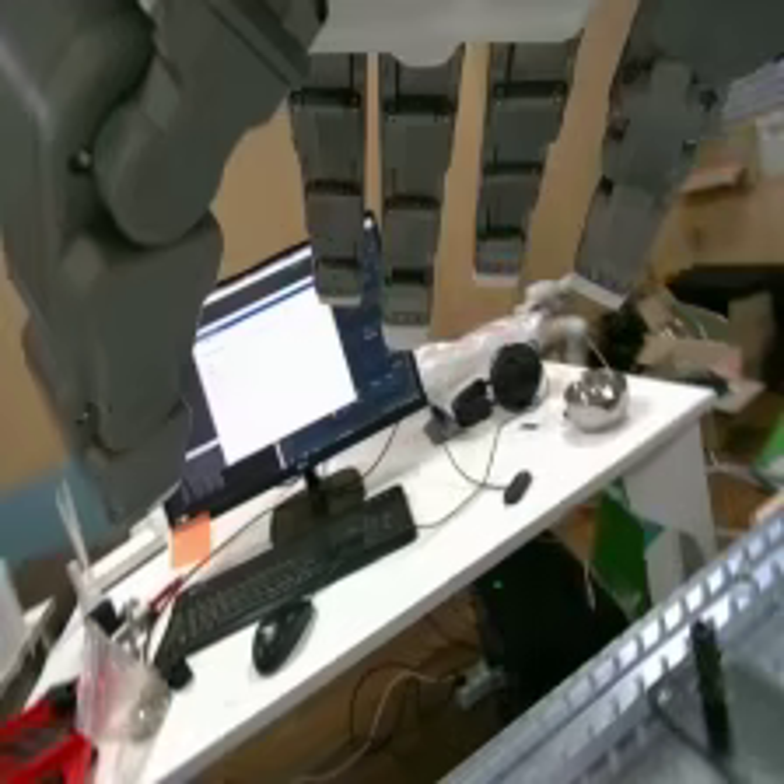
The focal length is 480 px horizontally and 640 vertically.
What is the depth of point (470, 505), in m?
0.807
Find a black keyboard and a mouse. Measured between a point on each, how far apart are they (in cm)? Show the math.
Black keyboard: at (250, 593), depth ≈ 81.6 cm
Mouse: at (274, 638), depth ≈ 66.5 cm
Gap across the image ≈ 8.0 cm
Depth gap = 81.6 - 66.5 = 15.1 cm
Distance = √(gap across the image² + depth gap²) = √(8.0² + 15.1²) = 17.1 cm
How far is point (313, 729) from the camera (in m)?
1.619
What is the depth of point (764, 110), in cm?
244.3
